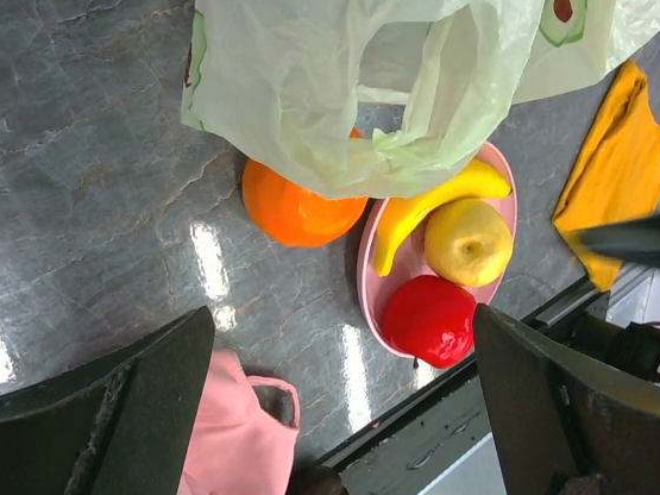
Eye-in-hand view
If someone named the wrong side of the banana for the orange seen at (288,212) from the camera's view, which side would a correction say: left or right?
A: left
B: right
A
Dragging a cursor across the photo from the left edge to the right edge, which would it pass first, the banana or the orange seen at (288,212)?
A: the orange
B: the banana
A
